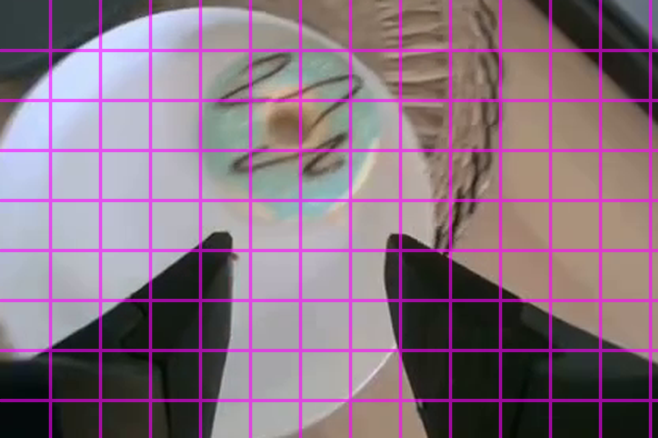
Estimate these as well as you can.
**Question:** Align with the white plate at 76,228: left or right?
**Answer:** Left

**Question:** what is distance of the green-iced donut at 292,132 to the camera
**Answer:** About 23.1 cm

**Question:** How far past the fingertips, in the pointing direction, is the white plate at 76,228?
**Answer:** About 11.8 cm

